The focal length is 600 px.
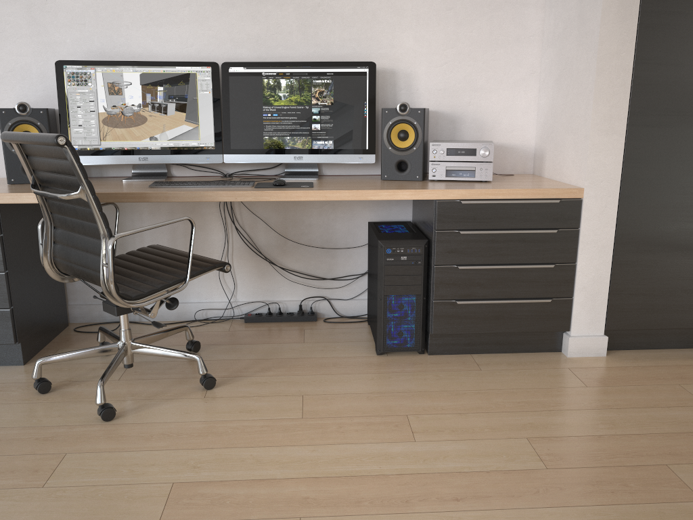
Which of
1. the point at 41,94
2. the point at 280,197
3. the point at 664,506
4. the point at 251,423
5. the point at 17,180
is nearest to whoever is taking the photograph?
the point at 664,506

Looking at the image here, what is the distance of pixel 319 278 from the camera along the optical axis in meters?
3.15

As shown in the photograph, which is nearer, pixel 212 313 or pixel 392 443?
pixel 392 443

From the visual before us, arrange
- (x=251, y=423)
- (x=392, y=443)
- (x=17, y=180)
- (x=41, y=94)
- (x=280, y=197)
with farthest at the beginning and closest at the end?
(x=41, y=94)
(x=17, y=180)
(x=280, y=197)
(x=251, y=423)
(x=392, y=443)

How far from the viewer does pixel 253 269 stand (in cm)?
311

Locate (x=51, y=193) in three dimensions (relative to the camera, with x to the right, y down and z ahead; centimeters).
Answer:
(-101, -23, 205)

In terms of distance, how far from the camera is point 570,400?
2.27 m

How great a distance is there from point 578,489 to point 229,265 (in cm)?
147

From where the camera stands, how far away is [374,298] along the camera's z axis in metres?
2.75

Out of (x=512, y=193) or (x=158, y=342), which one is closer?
(x=512, y=193)

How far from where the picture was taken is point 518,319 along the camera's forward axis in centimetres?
263

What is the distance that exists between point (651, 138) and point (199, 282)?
7.22 feet

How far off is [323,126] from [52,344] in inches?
64.2

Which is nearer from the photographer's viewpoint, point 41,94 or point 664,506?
point 664,506

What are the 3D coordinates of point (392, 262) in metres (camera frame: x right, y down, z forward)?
(0.20, 0.01, 2.57)

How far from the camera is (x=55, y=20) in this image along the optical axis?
2.77 metres

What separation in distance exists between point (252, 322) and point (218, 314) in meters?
0.19

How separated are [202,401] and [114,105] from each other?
142 centimetres

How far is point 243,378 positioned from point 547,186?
1.52 meters

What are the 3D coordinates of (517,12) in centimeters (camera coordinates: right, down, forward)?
(82, -119, 289)

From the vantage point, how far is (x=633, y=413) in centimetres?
217

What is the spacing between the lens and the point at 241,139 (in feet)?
9.25

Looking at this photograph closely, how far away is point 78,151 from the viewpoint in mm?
2732
